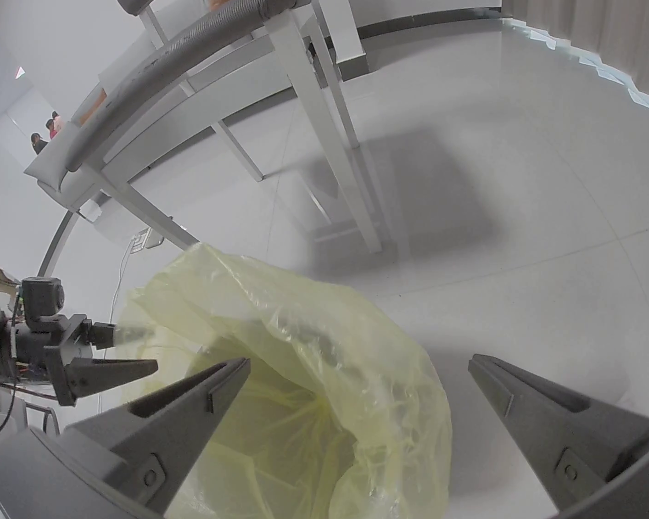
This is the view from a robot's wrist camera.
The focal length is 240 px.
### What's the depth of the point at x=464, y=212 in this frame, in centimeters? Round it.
Somewhere near 44 cm.

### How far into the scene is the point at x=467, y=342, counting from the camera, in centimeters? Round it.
Looks like 34 cm.

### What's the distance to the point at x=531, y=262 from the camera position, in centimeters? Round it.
Approximately 34 cm.

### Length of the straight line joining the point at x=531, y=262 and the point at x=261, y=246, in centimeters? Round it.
My estimate is 61 cm.

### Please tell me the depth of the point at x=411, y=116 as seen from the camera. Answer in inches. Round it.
Approximately 25 in.

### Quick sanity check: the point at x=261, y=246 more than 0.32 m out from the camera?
Yes.

